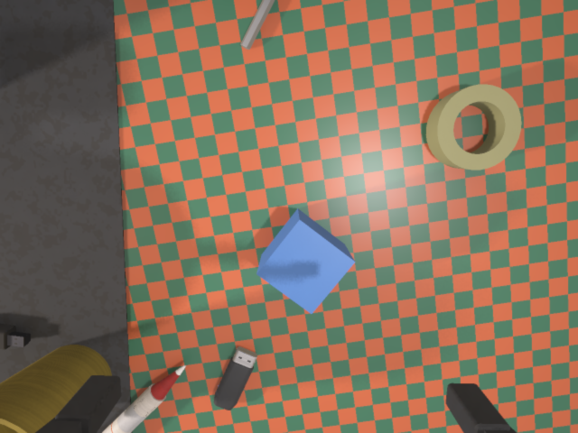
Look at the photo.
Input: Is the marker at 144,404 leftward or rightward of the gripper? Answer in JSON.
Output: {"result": "left"}
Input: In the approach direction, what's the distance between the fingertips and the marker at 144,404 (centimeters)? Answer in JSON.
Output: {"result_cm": 14.0}
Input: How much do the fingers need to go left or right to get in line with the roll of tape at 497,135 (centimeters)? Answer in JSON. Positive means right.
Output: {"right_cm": 13.5}
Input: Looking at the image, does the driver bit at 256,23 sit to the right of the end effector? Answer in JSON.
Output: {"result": false}
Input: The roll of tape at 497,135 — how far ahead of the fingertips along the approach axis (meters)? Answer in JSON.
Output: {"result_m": 0.145}
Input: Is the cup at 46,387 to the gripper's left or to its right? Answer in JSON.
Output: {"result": "left"}
